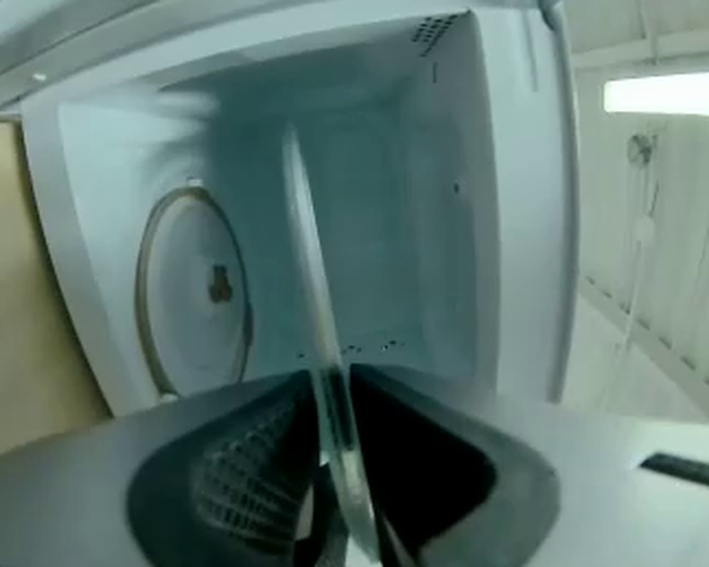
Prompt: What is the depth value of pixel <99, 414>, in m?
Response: 0.17 m or so.

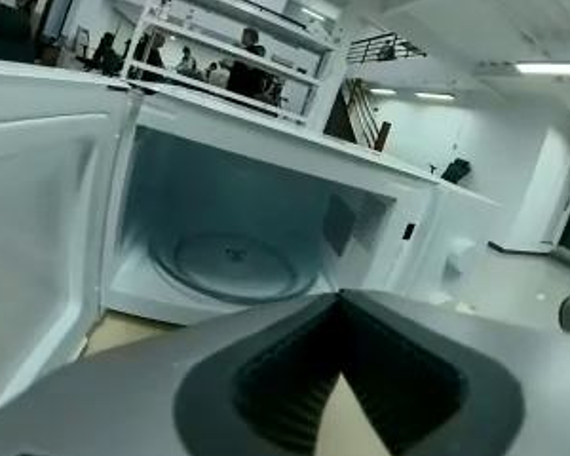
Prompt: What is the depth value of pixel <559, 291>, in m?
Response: 2.78 m or so.

